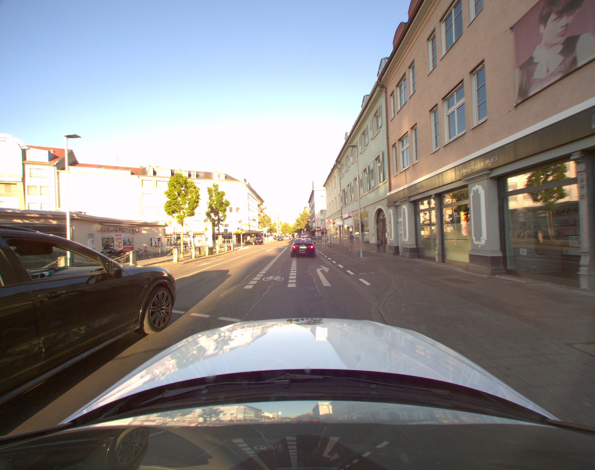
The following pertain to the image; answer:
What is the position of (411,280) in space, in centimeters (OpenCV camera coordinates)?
(331, 139, 668)

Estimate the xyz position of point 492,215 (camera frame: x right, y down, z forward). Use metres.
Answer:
(5.98, -0.56, 6.99)

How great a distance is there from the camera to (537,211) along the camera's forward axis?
7.04 meters

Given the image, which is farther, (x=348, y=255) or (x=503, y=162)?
(x=348, y=255)

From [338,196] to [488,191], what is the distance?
81.8 feet

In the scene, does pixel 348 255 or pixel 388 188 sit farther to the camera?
pixel 348 255

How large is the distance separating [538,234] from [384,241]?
30.6 ft

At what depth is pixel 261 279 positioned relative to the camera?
27.4 ft

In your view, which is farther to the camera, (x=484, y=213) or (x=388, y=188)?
(x=388, y=188)

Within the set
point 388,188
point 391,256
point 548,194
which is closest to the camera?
point 548,194

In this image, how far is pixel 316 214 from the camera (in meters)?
72.3

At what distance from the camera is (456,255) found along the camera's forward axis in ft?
39.3

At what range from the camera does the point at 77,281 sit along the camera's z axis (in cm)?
250

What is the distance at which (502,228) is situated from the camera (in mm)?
6852

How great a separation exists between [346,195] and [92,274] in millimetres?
25165

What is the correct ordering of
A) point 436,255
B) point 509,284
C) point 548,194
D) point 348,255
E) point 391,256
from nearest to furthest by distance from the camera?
point 509,284 → point 548,194 → point 436,255 → point 391,256 → point 348,255

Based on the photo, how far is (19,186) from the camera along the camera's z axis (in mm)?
41924

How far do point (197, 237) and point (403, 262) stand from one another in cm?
5578

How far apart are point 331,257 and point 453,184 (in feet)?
29.9

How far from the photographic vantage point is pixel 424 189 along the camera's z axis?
33.7 ft

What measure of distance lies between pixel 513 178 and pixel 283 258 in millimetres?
12833

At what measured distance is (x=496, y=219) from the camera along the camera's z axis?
22.9 feet

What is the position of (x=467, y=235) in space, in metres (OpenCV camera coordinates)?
(5.95, 0.06, 7.96)
